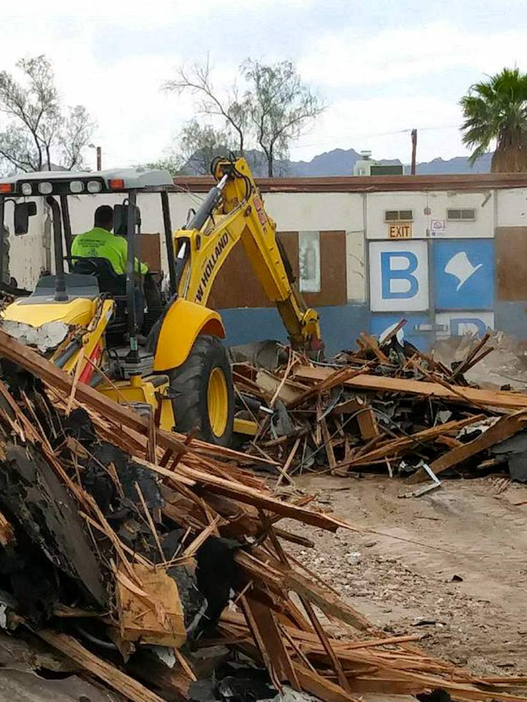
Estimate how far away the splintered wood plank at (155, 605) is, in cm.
406.2
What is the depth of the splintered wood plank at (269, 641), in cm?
457.0
